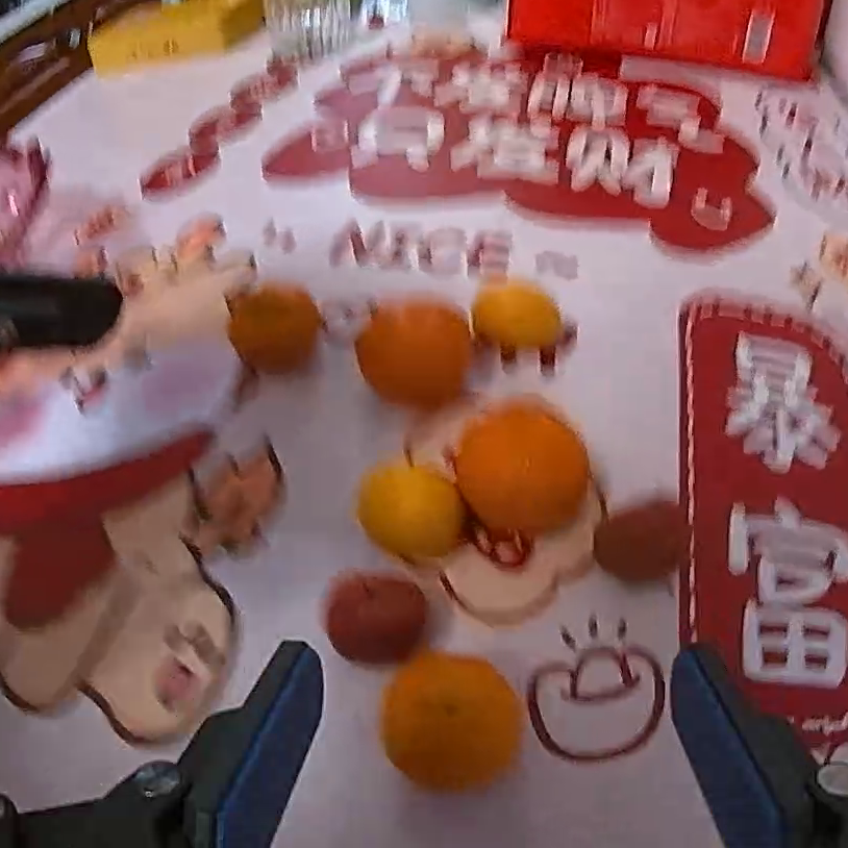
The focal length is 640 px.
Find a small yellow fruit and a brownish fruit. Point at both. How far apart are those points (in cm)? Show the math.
Small yellow fruit: pixel (409, 512), depth ≈ 20.0 cm
Brownish fruit: pixel (375, 615), depth ≈ 18.1 cm
Gap in the image plane ≈ 3.0 cm
Depth gap = 20.0 - 18.1 = 1.9 cm
Distance = √(gap in the image plane² + depth gap²) = √(3.0² + 1.9²) = 3.6 cm
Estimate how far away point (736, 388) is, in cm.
26.5
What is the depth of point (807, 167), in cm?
38.1
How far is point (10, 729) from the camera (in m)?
0.174
